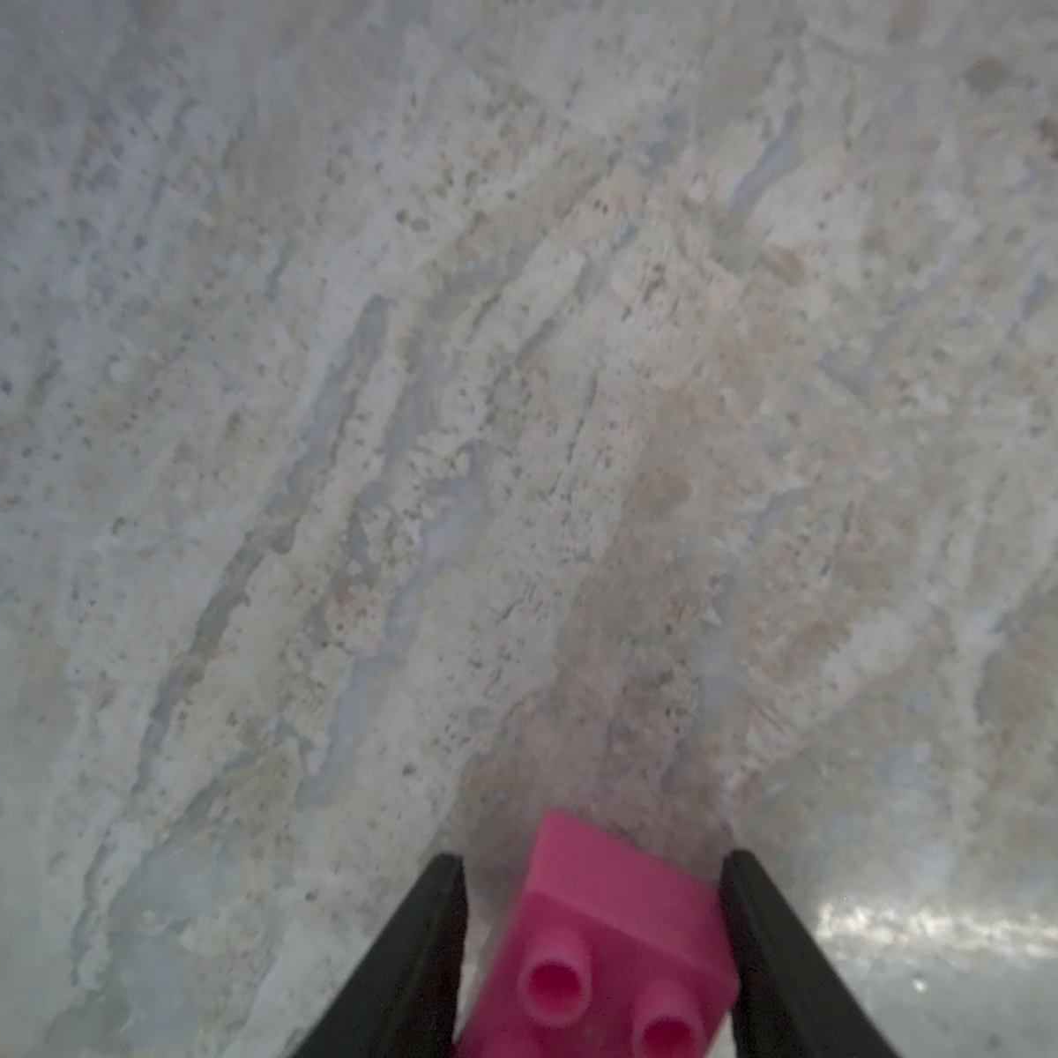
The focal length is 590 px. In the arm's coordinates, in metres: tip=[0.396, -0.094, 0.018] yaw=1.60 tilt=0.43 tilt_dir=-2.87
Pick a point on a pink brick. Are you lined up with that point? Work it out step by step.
Pink brick: at (609, 972)
Spot straight below the gripper: (595, 873)
Offset right in the image ≈ 0.004 m
Offset up in the image ≈ -0.002 m
Image right, in the arm's axes = (cos(yaw), sin(yaw)) = (cos(1.60), sin(1.60)) = (-0.029, 1.000)
Image up, in the arm's axes = (-sin(yaw), cos(yaw)) = (-1.000, -0.029)
Move = offset right × image right + offset up × image up = 0.004 × (-0.029, 1.000) + (-0.002) × (-1.000, -0.029) = (0.002, 0.004) m
New position = tip + move = (0.396, -0.094) + (0.002, 0.004) = (0.398, -0.090) m
Distance to move = √(0.002² + 0.004²) = 0.004 m
Lined up (within 0.02 m)? 0.004 < 0.02, so yes
